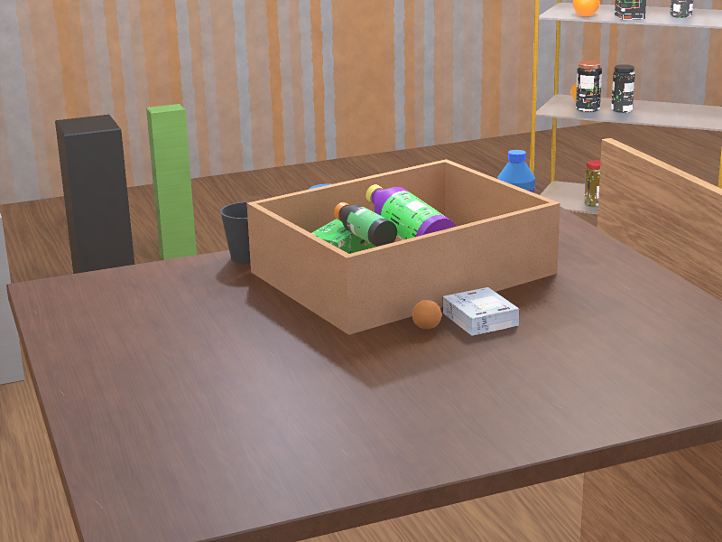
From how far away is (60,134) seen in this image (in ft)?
12.525

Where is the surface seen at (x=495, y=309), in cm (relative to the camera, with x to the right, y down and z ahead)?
(19.6, 5.6, 175.8)

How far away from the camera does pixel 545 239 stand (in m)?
1.917

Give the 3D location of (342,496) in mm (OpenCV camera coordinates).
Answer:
(-21, 253, 1359)

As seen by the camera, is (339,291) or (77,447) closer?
(77,447)

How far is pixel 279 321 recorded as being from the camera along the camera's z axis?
71.10 inches

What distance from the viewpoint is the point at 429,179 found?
2122 millimetres

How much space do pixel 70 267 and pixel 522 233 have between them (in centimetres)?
282.8

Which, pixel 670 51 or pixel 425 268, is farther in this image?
pixel 670 51

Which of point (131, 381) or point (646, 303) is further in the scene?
point (646, 303)

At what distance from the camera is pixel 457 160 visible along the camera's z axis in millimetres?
5525

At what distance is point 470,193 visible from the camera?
82.15 inches

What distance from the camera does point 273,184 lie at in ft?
17.224

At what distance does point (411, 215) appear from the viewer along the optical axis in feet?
6.039

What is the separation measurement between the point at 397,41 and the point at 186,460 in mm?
4277

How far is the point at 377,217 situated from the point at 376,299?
159mm

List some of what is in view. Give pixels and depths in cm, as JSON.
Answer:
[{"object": "box", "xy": [480, 311], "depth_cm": 175.3}, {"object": "bottle", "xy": [406, 211], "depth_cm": 185.1}]

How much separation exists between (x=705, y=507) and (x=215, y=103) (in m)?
3.552
